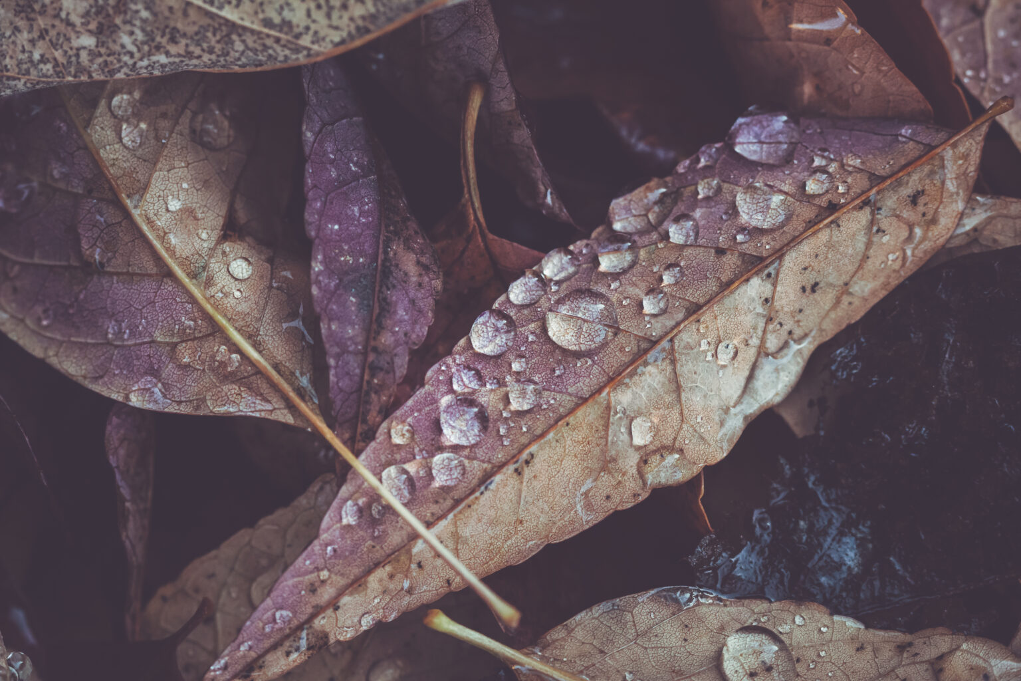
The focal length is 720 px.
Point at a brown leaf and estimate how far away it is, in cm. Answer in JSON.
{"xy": [133, 494], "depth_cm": 6.5}
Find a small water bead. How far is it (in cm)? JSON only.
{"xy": [581, 320], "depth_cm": 5.5}
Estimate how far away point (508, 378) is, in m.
0.054
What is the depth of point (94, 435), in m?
0.068
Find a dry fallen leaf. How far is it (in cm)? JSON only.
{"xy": [360, 255], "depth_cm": 5.8}
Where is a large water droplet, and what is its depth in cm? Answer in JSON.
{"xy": [765, 138], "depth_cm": 5.9}
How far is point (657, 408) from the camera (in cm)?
5.5
